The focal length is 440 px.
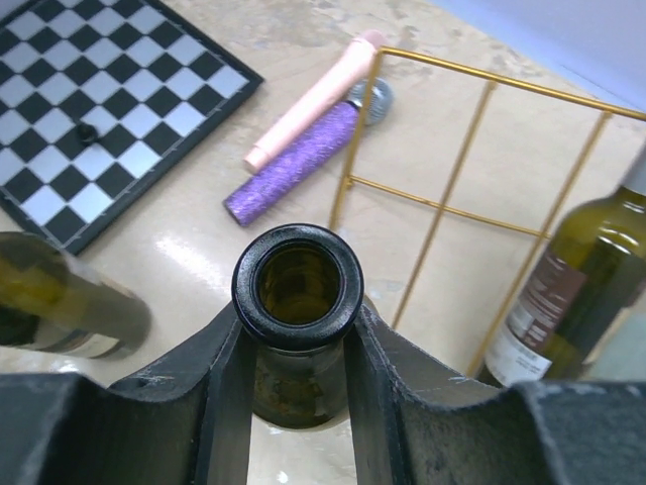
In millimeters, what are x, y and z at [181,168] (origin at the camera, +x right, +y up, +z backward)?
(-167, 87, -508)

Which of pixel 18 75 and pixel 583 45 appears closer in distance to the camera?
pixel 18 75

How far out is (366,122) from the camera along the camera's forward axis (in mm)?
521

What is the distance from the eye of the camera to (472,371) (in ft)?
1.488

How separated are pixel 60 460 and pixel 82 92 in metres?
0.580

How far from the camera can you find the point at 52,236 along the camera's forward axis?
45.0 cm

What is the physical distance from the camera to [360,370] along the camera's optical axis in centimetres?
10.0

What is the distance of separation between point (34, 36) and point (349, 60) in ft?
1.294

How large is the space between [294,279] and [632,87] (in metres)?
0.640

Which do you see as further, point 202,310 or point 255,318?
point 202,310

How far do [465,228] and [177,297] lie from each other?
1.083ft

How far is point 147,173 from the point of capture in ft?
1.577

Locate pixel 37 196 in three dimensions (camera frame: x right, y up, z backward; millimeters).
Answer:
(-311, 50, -463)

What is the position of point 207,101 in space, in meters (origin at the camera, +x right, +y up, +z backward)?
(-0.137, 0.167, -0.515)

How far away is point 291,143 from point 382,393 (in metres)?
0.443

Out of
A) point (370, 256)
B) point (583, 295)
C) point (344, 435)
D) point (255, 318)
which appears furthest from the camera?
point (370, 256)

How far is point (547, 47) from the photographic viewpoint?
593 mm

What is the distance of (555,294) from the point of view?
1.130ft

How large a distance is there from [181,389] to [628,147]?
65.0cm

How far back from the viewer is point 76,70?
1.700 feet

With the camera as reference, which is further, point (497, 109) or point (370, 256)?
point (497, 109)

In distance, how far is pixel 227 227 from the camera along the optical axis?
0.488 meters

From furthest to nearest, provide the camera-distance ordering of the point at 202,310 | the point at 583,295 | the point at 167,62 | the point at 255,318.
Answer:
the point at 167,62 → the point at 202,310 → the point at 583,295 → the point at 255,318
